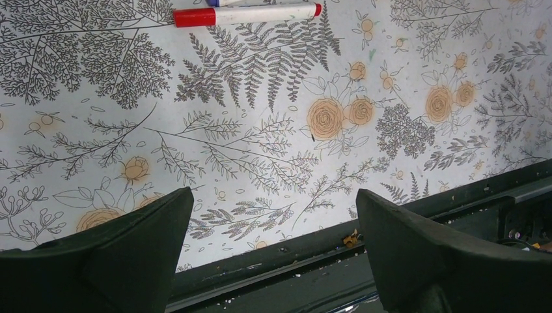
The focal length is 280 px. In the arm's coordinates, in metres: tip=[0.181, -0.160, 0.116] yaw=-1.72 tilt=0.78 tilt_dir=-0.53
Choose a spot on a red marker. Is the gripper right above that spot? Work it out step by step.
Red marker: pixel (209, 16)
Where the gripper would land: (232, 161)
Gap right in the image ≈ -0.017 m
Gap up in the image ≈ 0.116 m
Image right, in the arm's axes = (cos(yaw), sin(yaw)) = (cos(-1.72), sin(-1.72)) = (-0.149, -0.989)
Image up, in the arm's axes = (-sin(yaw), cos(yaw)) = (0.989, -0.149)
Move = gap right × image right + gap up × image up = -0.017 × (-0.149, -0.989) + 0.116 × (0.989, -0.149) = (0.117, 0.000) m
Target = tip + move = (0.181, -0.160) + (0.117, 0.000) = (0.298, -0.160) m
Length of the move = √(0.117² + 0.000²) = 0.117 m
Lined up (within 0.02 m)? 0.117 ≥ 0.02, so no
